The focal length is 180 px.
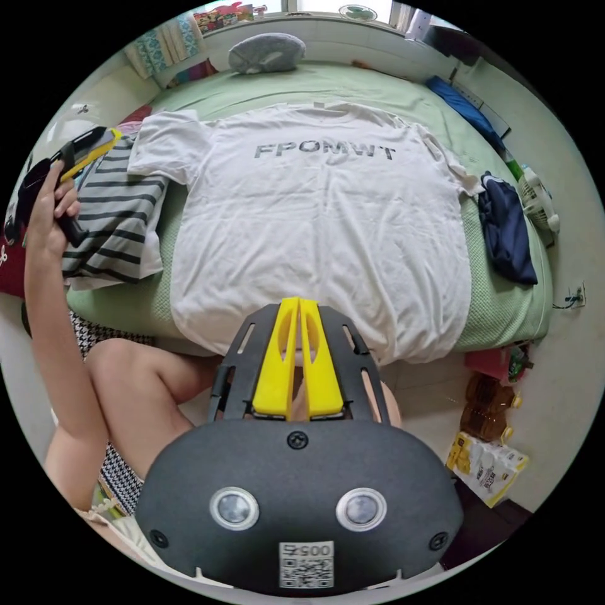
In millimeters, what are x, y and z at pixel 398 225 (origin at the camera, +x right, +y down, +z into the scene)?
(178, -151, 284)

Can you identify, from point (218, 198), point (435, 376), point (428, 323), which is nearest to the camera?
point (428, 323)

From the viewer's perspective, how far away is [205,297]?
0.980 feet

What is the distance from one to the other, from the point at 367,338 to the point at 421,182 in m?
0.37

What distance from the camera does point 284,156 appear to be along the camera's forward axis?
0.32m

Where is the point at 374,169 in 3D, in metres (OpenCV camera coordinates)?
(0.153, -0.296, 0.298)

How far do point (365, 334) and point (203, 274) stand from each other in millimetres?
317

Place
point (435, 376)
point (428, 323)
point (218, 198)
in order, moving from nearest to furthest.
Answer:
1. point (428, 323)
2. point (218, 198)
3. point (435, 376)

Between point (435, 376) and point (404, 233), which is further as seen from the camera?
point (435, 376)

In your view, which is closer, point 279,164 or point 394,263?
point 394,263

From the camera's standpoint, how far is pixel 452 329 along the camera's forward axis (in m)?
0.29

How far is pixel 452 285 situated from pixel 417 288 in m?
0.09

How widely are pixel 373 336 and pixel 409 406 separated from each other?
2.914 feet

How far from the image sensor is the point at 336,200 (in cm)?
29.6

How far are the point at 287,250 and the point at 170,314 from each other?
28.7 cm

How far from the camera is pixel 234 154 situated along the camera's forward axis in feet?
1.05

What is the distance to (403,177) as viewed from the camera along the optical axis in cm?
29.2

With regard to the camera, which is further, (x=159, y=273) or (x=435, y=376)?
(x=435, y=376)

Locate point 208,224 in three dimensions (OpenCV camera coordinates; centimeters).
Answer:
(-19.6, -16.7, 30.7)

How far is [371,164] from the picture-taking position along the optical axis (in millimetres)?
299

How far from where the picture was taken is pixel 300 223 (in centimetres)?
29.8

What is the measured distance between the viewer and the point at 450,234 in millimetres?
279

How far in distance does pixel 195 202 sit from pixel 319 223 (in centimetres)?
28.3
